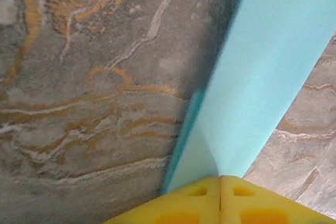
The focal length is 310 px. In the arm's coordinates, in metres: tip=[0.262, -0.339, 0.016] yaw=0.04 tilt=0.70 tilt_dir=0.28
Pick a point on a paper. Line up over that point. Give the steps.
Paper: pixel (295, 24)
Going straight down, the gripper lands at: (214, 191)
Gap right in the picture ≈ 0.028 m
Gap up in the picture ≈ 0.049 m
Picture right, in the arm's axes = (cos(yaw), sin(yaw)) = (cos(0.04), sin(0.04)) = (0.999, 0.040)
Picture up, in the arm's axes = (-sin(yaw), cos(yaw)) = (-0.040, 0.999)
Move = gap right × picture right + gap up × picture up = 0.028 × (0.999, 0.040) + 0.049 × (-0.040, 0.999) = (0.026, 0.050) m
Goal = tip + move = (0.262, -0.339) + (0.026, 0.050) = (0.288, -0.289) m
Length of the move = √(0.026² + 0.050²) = 0.056 m
Already lined up (within 0.02 m)? 0.056 ≥ 0.02, so no
